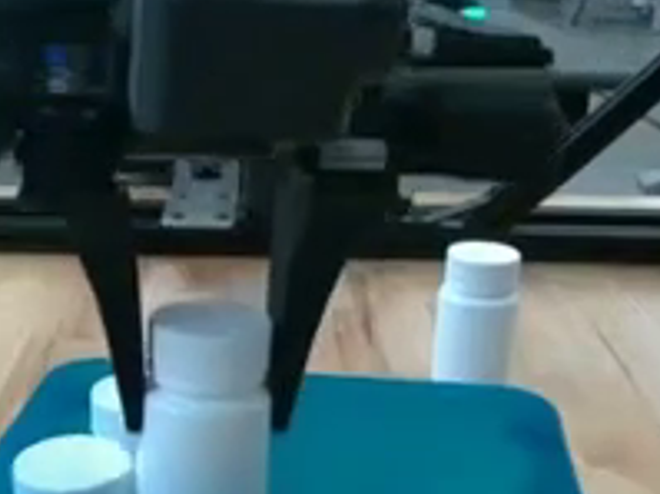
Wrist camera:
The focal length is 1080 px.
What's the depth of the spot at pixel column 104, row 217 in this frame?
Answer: Roughly 0.285 m.
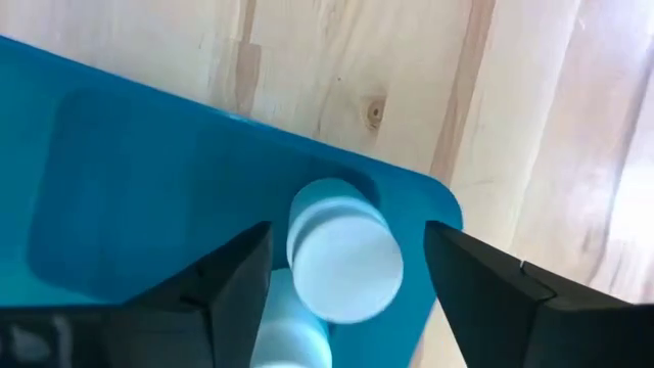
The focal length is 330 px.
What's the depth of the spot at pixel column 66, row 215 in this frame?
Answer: Roughly 0.163 m.
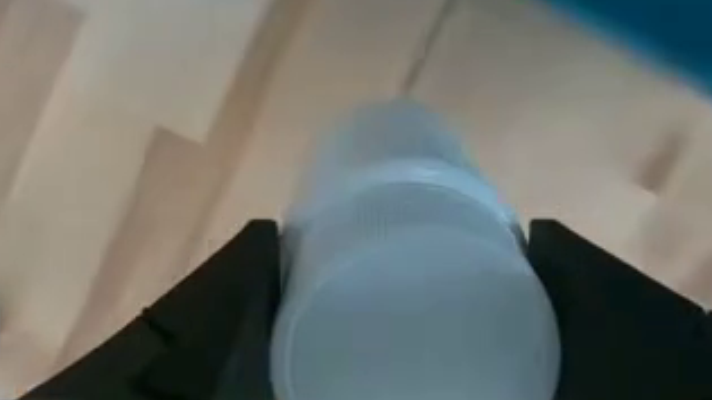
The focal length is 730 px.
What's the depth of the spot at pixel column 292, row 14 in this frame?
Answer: Roughly 0.198 m.
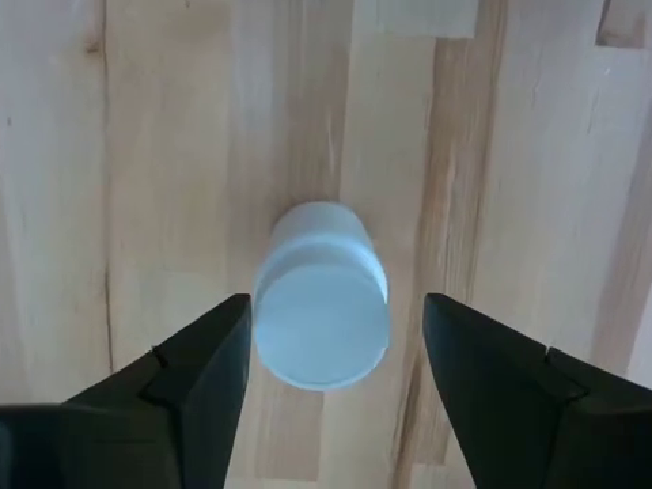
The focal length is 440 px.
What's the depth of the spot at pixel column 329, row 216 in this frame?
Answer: Roughly 0.153 m.
